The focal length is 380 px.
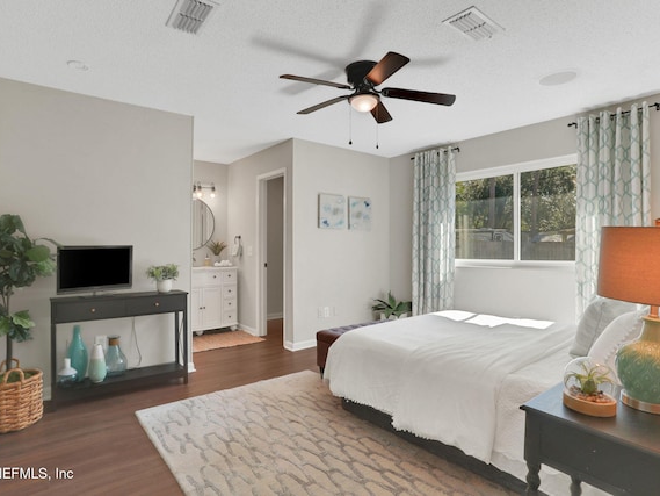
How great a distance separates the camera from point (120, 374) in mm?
3256

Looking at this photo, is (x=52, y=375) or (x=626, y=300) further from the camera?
(x=52, y=375)

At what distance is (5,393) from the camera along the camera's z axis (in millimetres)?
2479

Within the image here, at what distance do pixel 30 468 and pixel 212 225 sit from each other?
4.15 metres

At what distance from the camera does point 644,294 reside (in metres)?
1.33

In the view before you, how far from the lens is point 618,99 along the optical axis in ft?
11.6

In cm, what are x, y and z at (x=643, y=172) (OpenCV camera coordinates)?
(276, -67, 345)

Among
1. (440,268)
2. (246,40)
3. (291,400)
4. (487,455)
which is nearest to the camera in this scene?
(487,455)

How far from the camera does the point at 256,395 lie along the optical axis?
318 cm

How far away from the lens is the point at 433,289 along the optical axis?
16.4 ft

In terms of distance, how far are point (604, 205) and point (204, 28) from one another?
12.3ft

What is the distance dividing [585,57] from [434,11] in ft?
4.34

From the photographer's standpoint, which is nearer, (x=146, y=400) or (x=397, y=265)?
(x=146, y=400)

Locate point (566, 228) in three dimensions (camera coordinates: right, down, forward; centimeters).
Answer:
(249, -21, 409)

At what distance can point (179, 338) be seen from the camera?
3617mm

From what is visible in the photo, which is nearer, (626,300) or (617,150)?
(626,300)

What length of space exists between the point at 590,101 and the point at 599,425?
3.36 meters

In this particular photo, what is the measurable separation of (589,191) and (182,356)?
4.33m

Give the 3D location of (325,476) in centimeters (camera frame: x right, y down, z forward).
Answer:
(-3, 125, 208)

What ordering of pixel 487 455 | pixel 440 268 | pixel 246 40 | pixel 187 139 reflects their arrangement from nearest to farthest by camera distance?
1. pixel 487 455
2. pixel 246 40
3. pixel 187 139
4. pixel 440 268

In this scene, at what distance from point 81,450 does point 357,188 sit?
4.19 meters

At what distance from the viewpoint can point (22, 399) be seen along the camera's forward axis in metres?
2.56

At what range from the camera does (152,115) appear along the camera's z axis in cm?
361
